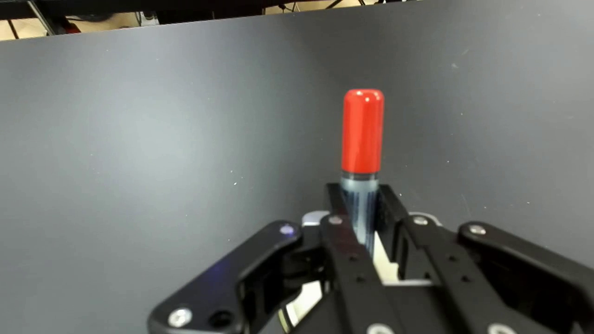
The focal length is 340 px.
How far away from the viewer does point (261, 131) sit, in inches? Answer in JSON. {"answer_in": 13}
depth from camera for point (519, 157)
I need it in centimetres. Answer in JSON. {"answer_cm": 37}
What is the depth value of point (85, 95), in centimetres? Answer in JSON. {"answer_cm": 33}
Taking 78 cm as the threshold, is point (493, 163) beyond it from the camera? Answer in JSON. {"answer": false}
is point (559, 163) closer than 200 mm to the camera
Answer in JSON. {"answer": false}
